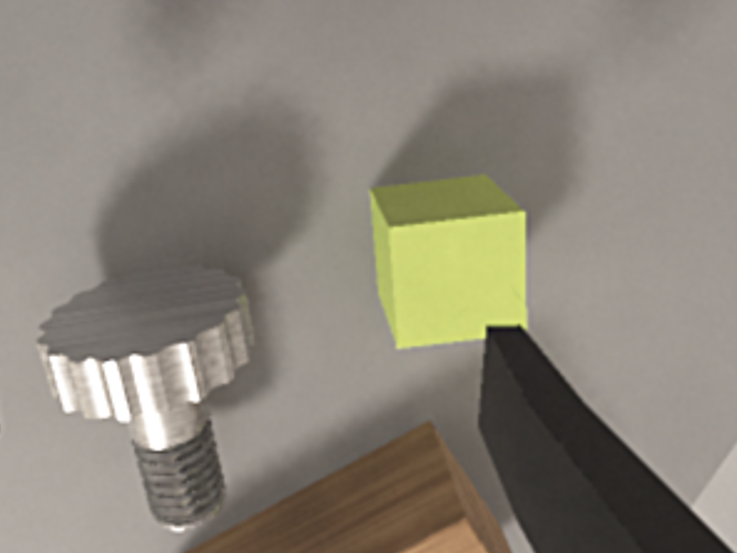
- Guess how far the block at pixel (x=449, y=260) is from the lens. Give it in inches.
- Approx. 6.6 inches.
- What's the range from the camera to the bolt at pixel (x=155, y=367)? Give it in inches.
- Approx. 5.8 inches.
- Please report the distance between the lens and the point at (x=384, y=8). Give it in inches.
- Approx. 6.7 inches.
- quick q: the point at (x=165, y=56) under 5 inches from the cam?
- No.
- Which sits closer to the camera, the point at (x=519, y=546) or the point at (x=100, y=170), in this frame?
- The point at (x=100, y=170).
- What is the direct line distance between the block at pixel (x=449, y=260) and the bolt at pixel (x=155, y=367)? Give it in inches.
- Approx. 2.6 inches.
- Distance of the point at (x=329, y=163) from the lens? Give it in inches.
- Approx. 7.3 inches.
